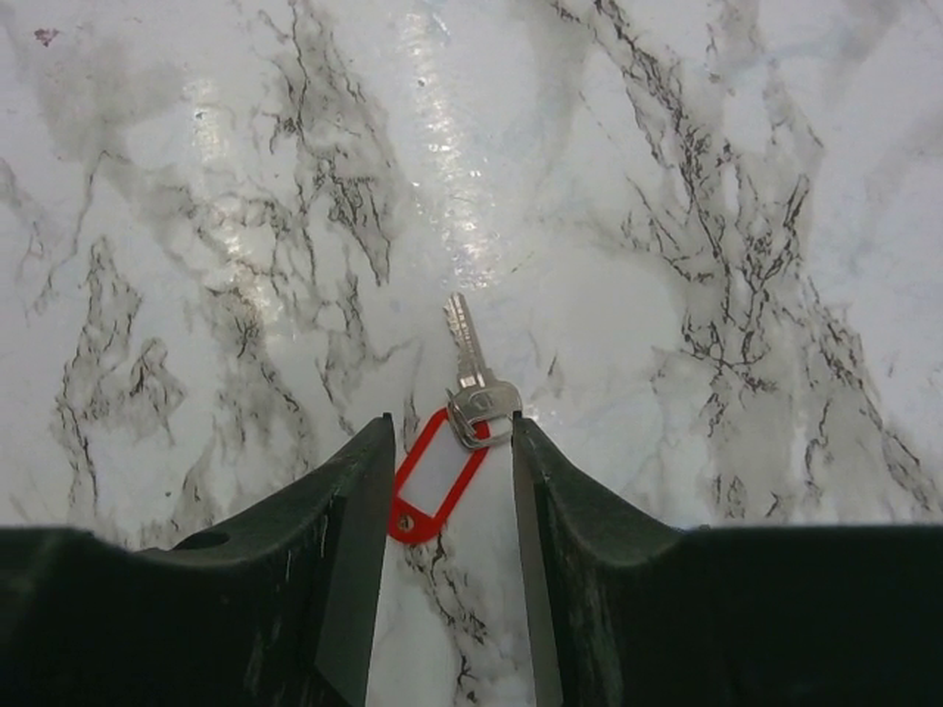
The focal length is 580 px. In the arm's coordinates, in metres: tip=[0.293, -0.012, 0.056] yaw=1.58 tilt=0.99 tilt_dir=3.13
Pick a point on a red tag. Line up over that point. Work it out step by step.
Red tag: pixel (414, 526)
Where the gripper would land: (453, 432)
Error right in the image ≈ -0.012 m
Error up in the image ≈ -0.031 m
Image right, in the arm's axes = (cos(yaw), sin(yaw)) = (cos(1.58), sin(1.58)) = (-0.009, 1.000)
Image up, in the arm's axes = (-sin(yaw), cos(yaw)) = (-1.000, -0.009)
Move = error right · image right + error up · image up = -0.012 · (-0.009, 1.000) + (-0.031) · (-1.000, -0.009) = (0.031, -0.012) m
Target = tip + move = (0.293, -0.012) + (0.031, -0.012) = (0.324, -0.024) m
Length of the move = √(0.031² + (-0.012)²) = 0.033 m
Lined up already (within 0.02 m)? 0.033 ≥ 0.02, so no
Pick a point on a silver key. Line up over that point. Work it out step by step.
Silver key: pixel (486, 398)
Where the gripper would land: (453, 432)
Error right in the image ≈ 0.012 m
Error up in the image ≈ 0.012 m
Image right, in the arm's axes = (cos(yaw), sin(yaw)) = (cos(1.58), sin(1.58)) = (-0.009, 1.000)
Image up, in the arm's axes = (-sin(yaw), cos(yaw)) = (-1.000, -0.009)
Move = error right · image right + error up · image up = 0.012 · (-0.009, 1.000) + 0.012 · (-1.000, -0.009) = (-0.012, 0.012) m
Target = tip + move = (0.293, -0.012) + (-0.012, 0.012) = (0.281, 0.000) m
Length of the move = √((-0.012)² + 0.012²) = 0.017 m
Lined up already (within 0.02 m)? 0.017 < 0.02, so yes
